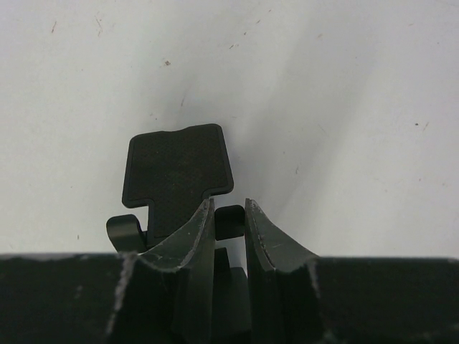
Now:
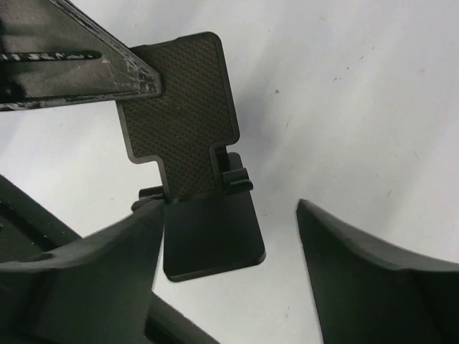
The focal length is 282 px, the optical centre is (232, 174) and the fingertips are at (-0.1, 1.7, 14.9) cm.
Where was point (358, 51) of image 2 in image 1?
[255, 14]
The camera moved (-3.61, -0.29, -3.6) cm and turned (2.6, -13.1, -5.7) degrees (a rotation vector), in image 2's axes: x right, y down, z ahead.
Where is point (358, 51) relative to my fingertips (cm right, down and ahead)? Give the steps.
In image 1: (255, 14)
Lens distortion: small
With the camera's turn undone = (255, 14) rotated by (-2.6, 13.1, 5.7) degrees = (337, 29)
Disparity in y = 29 - 51 = -22 px
Pixels from centre = 29 - 174 = -145 px
Depth = (focal length * move down - pixels from centre * move ahead) / disparity = (282 * (-0.29) - (-145) * (-3.6)) / (-22) = (-81.78 - 522) / (-22) = -603.78 / (-22) = 27.4 cm
Right of the camera ~ 12.5 cm
Down from the camera ~ -12.2 cm
Offset = (right, down, depth) - fingertips = (12.5, -12.2, 27.4) - (-0.1, 1.7, 14.9) = (12.6, -13.9, 12.5) cm
Between the fingers? no
